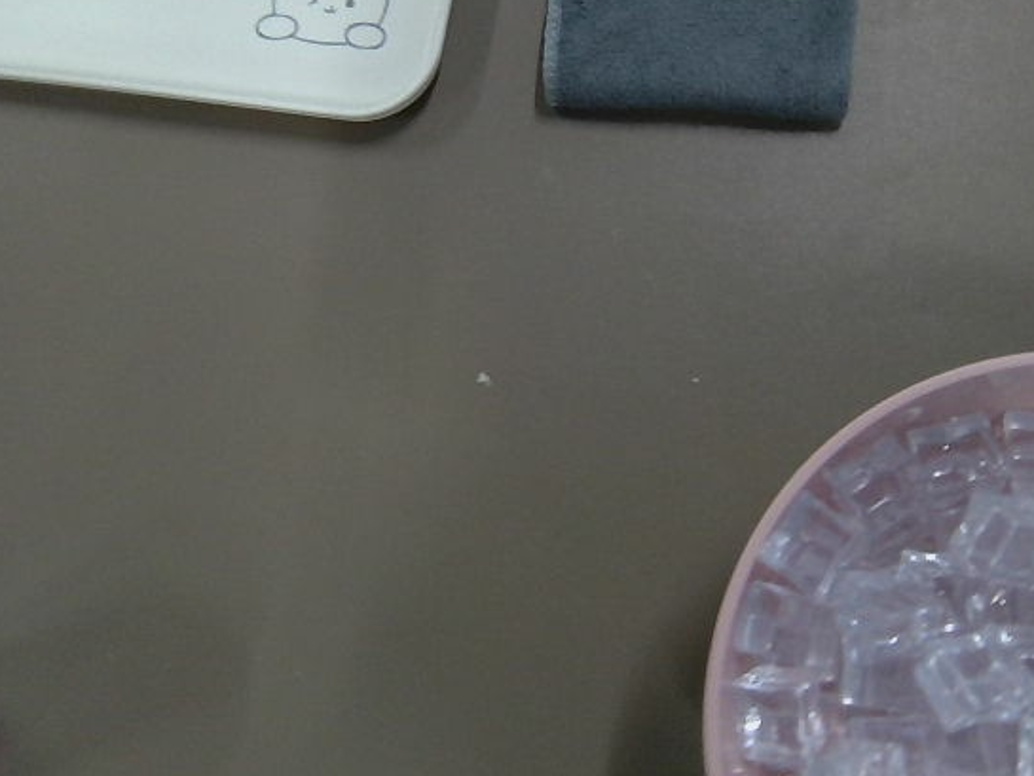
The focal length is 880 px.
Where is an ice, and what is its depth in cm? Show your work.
Location: (782, 628)
Edges: (780, 664), (800, 595)
Size in the image = sqrt((800 - 780)^2 + (664 - 595)^2) = 72 px
True size ≈ 2.2 cm
Depth = focal length * true size / size in the image = 880 * 2.2 / 72 = 26.9 cm
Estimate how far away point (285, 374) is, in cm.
36.8
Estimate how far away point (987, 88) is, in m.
0.348
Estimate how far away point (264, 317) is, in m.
0.373
